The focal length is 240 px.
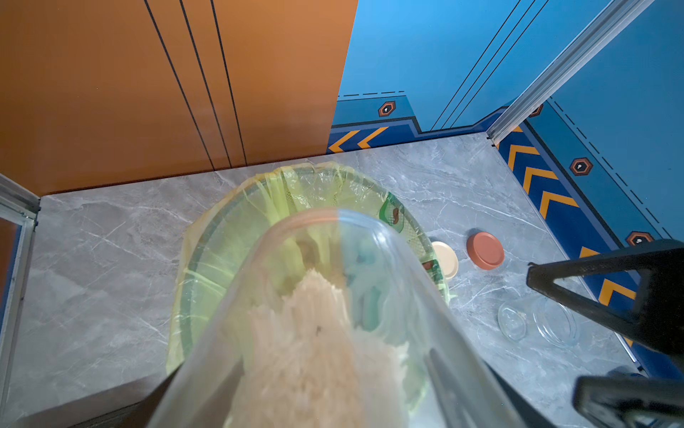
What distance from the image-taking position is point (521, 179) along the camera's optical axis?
77.4 centimetres

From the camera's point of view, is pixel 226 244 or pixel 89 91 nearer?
pixel 226 244

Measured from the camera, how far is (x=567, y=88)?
2.039 feet

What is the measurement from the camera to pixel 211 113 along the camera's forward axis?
0.436m

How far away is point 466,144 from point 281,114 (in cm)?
55.7

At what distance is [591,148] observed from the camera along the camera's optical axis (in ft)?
1.968

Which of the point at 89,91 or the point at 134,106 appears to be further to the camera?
the point at 134,106

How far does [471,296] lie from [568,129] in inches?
20.04

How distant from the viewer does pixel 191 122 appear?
0.438 meters

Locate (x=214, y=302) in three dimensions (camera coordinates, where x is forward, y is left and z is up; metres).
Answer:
(0.203, 0.102, -0.073)

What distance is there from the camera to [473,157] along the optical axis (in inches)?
27.71

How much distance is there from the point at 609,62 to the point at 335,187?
741mm

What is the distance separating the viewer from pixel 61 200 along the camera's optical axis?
1.487 ft

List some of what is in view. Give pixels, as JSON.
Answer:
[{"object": "jar", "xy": [315, 352]}]

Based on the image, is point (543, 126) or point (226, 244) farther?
point (543, 126)

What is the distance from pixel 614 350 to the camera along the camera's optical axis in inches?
20.93

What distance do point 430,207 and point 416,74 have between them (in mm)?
288

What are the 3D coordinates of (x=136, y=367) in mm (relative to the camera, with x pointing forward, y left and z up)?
(372, 309, -229)
